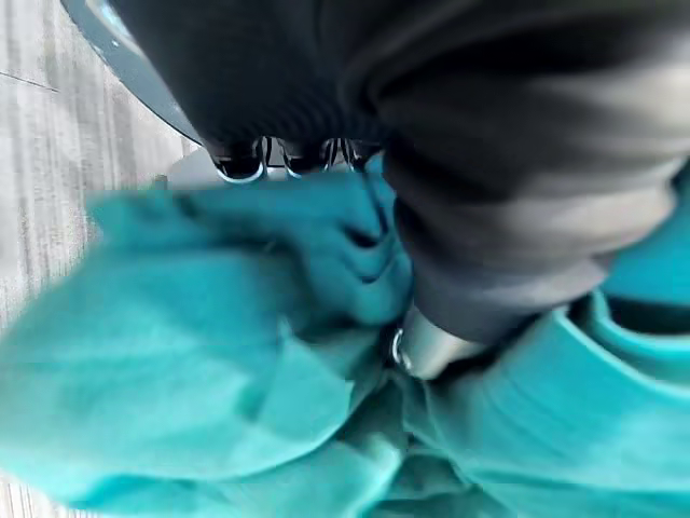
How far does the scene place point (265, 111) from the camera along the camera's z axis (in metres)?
0.067

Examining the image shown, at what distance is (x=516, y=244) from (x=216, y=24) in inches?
2.60

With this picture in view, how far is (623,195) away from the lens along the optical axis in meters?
0.062

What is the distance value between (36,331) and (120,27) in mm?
221

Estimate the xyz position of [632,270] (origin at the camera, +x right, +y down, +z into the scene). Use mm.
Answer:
(62, -2, 75)

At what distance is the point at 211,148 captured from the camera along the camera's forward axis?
8.7cm

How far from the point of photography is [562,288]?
78 mm

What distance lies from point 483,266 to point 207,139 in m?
0.071

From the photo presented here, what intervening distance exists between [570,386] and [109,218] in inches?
5.48

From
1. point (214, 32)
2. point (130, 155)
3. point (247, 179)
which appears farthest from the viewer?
point (130, 155)

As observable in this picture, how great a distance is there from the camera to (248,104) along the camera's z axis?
6.6 cm

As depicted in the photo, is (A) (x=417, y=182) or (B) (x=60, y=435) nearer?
(A) (x=417, y=182)

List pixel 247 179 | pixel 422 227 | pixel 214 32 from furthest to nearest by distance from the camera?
pixel 247 179, pixel 422 227, pixel 214 32

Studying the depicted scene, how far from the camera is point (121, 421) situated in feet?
0.324

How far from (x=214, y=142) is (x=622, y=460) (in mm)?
136

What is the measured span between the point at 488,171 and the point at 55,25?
30.26 inches

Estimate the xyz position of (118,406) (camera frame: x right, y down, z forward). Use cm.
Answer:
(-6.9, 3.7, 9.9)

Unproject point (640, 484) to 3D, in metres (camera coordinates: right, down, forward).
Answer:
(0.084, 0.060, 0.098)

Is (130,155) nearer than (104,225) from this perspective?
No

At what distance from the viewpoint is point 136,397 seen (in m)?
0.099

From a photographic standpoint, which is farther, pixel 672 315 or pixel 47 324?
pixel 47 324

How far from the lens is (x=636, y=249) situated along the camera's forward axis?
2.93 inches

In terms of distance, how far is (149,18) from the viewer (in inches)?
2.08
